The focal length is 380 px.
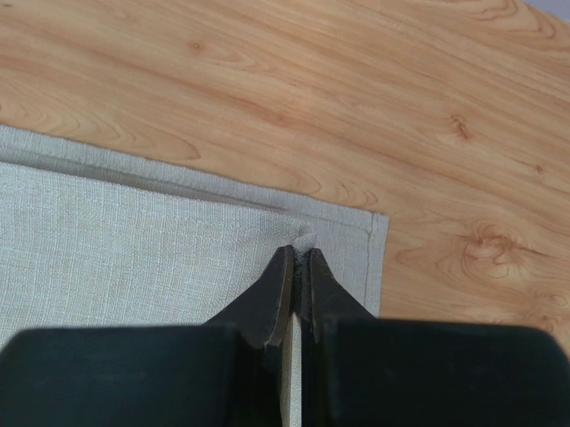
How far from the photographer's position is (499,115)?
0.22 metres

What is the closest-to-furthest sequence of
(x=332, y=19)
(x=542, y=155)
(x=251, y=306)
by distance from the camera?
(x=251, y=306), (x=332, y=19), (x=542, y=155)

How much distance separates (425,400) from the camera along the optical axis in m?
0.03

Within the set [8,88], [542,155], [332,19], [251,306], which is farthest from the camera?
[542,155]

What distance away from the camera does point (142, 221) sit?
17.8 cm

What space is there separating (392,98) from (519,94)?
82 mm

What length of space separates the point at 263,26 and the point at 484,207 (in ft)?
0.51

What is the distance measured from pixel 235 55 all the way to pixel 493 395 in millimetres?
190

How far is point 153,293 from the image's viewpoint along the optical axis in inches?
7.07

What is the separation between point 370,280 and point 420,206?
4.9 centimetres

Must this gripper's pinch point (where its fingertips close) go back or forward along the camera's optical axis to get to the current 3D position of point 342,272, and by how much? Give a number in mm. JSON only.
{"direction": "forward", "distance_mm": 46}

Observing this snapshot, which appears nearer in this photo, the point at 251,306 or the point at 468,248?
the point at 251,306

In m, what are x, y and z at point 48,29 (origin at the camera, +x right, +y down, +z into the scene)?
(-0.107, -0.083, 0.175)

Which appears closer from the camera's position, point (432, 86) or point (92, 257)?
point (92, 257)

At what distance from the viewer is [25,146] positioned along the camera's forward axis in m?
0.17

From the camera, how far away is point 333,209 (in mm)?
197

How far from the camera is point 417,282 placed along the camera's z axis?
205 millimetres

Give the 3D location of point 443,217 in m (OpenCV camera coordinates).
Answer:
(0.088, 0.002, 0.209)

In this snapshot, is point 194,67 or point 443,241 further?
point 443,241

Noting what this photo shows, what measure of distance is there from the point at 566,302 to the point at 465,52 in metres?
0.16

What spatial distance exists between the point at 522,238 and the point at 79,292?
23.6 cm

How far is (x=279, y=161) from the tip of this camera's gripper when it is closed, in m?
0.06

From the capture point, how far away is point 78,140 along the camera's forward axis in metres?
0.18

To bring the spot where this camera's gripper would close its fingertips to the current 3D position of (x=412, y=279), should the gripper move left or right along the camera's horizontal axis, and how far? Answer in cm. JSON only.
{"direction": "right", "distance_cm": 6.5}

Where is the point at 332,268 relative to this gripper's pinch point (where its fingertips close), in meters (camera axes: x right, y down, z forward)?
(0.020, 0.011, 0.044)

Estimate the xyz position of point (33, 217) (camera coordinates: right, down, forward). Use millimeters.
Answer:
(-111, 2, 171)

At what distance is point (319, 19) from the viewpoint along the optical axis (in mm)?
199
